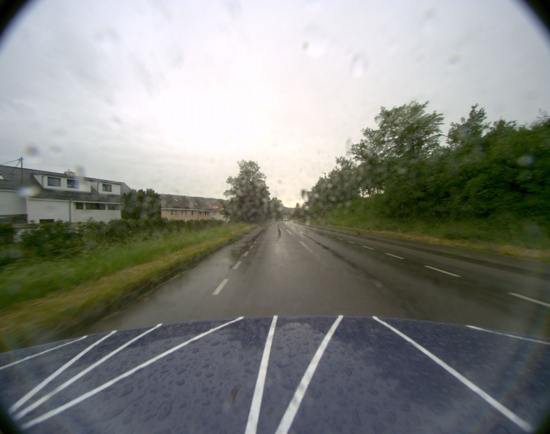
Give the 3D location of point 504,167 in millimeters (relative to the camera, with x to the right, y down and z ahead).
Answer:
(9565, -2144, 8080)

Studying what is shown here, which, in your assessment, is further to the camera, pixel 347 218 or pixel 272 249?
pixel 347 218

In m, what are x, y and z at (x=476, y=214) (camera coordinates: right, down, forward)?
(9.33, -0.20, 8.99)

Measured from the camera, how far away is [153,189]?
28.0m

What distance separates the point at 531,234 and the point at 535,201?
150 cm

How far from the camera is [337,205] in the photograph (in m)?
43.5

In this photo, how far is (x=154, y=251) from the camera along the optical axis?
6.41 m

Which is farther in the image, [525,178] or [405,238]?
[405,238]

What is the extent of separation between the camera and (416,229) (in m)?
11.9

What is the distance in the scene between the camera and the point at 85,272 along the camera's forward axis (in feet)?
14.8

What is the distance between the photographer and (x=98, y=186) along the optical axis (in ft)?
92.0

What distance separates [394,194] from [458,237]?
573cm

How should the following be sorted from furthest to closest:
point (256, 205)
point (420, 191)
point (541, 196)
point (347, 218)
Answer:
point (256, 205) > point (347, 218) > point (420, 191) > point (541, 196)

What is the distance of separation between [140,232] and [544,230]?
58.8 feet

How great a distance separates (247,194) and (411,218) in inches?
1222

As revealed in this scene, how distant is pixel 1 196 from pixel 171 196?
32.3 metres

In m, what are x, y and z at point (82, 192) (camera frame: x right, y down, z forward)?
(-26.44, -3.62, 26.43)

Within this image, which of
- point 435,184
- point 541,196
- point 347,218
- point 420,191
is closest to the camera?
point 541,196

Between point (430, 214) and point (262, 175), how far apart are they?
3730 centimetres

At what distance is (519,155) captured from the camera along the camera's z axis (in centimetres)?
780

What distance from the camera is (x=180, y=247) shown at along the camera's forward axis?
8.16 m

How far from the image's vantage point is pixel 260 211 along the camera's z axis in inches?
1413
